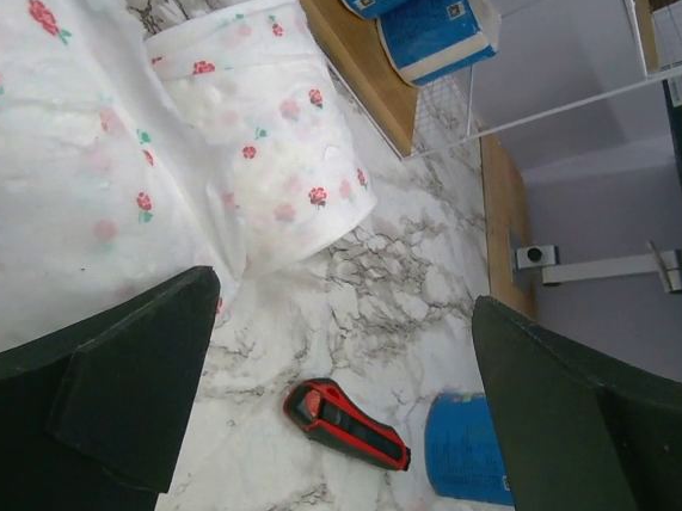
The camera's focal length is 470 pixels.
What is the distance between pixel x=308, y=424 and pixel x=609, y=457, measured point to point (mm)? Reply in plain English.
Around 268 mm.
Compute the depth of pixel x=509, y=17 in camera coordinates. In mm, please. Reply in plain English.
647 mm, roughly.
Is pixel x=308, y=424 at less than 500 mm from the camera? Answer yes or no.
yes
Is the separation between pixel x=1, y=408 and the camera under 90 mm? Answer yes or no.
yes
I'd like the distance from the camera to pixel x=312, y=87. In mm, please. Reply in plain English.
That's 223 mm.
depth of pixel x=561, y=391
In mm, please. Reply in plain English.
84 mm.
